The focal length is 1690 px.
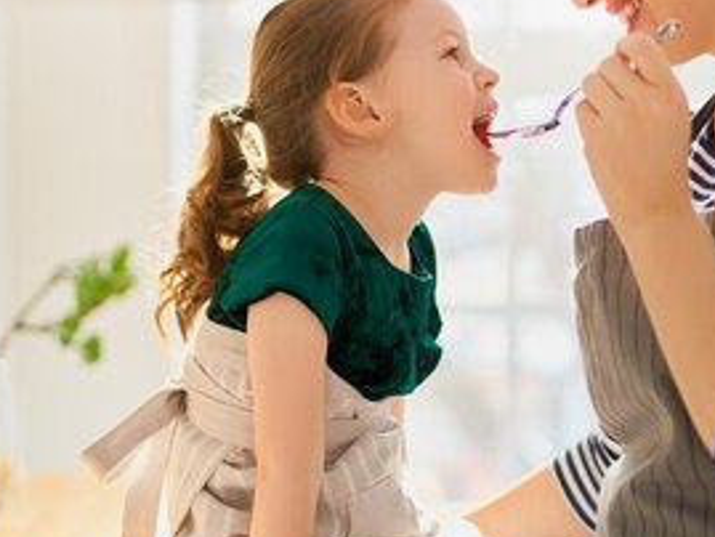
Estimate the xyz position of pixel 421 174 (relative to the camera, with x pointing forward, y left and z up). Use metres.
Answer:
(1.47, -0.05, 0.08)

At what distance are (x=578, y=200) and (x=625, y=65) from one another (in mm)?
1569

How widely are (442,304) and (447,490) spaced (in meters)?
0.30

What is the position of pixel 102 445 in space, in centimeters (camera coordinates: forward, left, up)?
(140, 21, -15)

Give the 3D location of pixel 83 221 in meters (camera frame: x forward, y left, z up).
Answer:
(2.72, 0.44, 0.08)

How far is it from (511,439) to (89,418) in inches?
27.0

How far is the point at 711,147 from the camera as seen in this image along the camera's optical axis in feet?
4.67

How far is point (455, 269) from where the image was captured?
109 inches

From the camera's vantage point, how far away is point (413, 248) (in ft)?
5.13

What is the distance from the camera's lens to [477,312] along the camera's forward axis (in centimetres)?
277

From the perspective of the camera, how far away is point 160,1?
239 centimetres

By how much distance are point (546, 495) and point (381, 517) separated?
0.96 ft

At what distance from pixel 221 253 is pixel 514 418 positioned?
1.34 meters

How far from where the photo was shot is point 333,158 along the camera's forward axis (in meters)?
1.47

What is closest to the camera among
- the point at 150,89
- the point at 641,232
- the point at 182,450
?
the point at 641,232

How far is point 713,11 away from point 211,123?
47 centimetres

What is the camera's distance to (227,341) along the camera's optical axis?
1.36 meters

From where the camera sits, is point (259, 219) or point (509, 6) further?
point (509, 6)

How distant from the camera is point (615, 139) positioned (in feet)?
3.78

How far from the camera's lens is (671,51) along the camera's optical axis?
1.30 meters

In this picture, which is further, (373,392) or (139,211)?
(139,211)

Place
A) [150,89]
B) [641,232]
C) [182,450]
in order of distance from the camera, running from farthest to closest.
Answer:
1. [150,89]
2. [182,450]
3. [641,232]

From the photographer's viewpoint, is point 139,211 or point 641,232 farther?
point 139,211
